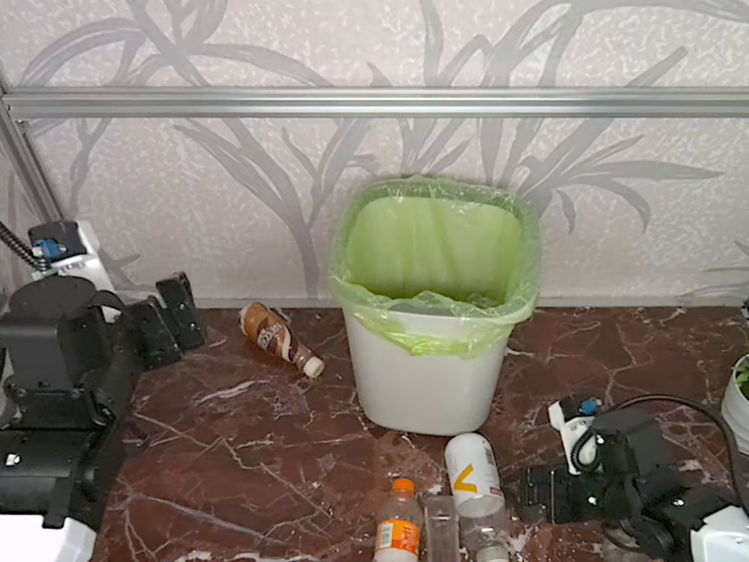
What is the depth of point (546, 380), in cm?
114.5
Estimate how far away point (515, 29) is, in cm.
92.4
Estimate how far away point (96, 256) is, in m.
0.58
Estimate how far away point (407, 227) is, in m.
1.02
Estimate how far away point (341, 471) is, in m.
1.03
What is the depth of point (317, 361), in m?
1.13
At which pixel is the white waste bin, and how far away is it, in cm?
(400, 387), 97.5 cm
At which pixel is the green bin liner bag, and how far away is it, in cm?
(444, 268), 106.3 cm
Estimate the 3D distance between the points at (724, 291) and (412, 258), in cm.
61.9
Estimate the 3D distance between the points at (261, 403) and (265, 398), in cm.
1.4
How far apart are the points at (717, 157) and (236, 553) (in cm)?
92.6
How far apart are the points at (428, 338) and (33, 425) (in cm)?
47.3
